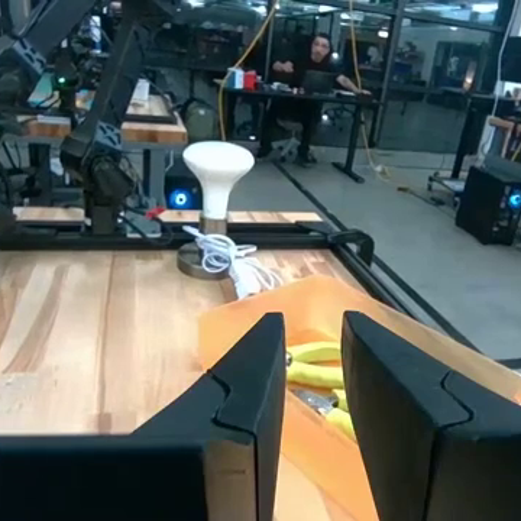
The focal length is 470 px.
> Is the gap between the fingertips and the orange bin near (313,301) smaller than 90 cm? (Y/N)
Y
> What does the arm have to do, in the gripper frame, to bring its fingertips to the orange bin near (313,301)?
right by 3.1 cm, down by 18.7 cm, forward by 39.8 cm
